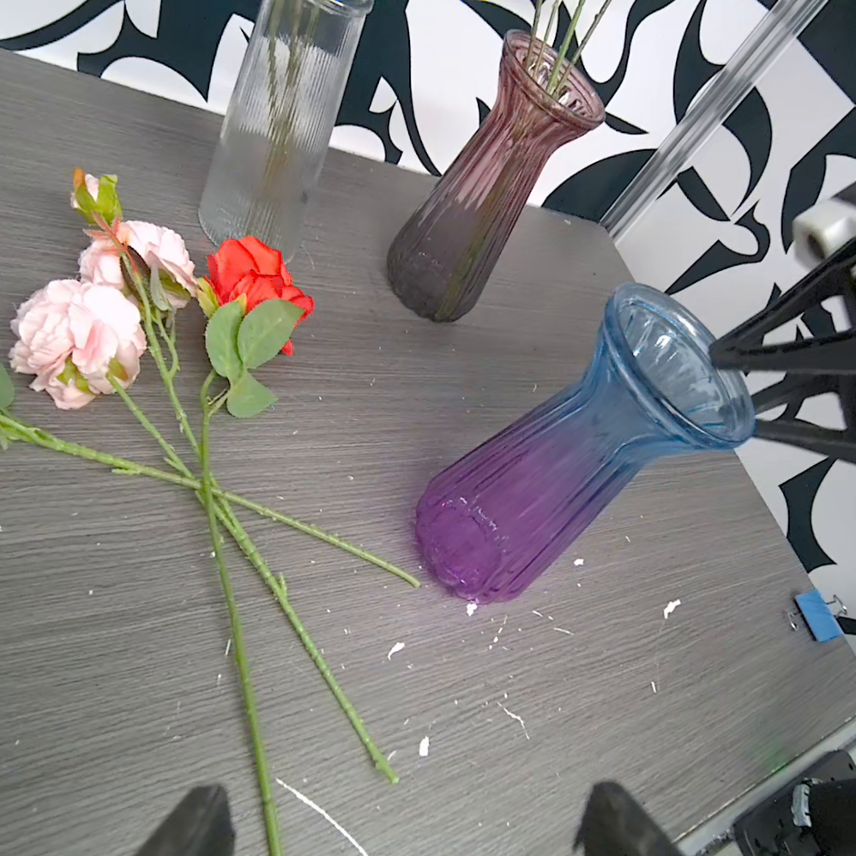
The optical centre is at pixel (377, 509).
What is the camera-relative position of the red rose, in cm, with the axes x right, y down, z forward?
-11.3, -15.4, 41.8
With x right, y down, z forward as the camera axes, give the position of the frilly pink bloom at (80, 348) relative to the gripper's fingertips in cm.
-19.3, -13.2, 25.1
